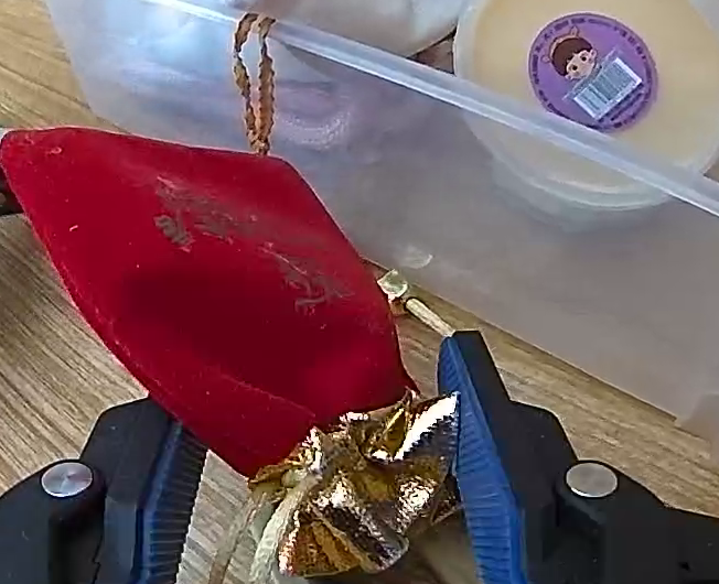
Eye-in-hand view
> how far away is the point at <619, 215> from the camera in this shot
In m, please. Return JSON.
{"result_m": 0.115}
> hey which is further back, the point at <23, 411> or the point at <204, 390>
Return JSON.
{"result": "point at <23, 411>"}
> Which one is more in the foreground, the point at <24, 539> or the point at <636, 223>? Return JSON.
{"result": "point at <24, 539>"}
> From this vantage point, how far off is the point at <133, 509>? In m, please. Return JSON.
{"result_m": 0.078}
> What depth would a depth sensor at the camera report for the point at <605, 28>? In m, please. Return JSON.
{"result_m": 0.126}
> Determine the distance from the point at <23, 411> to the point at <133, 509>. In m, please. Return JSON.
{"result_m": 0.114}
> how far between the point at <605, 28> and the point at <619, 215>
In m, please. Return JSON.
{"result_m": 0.042}
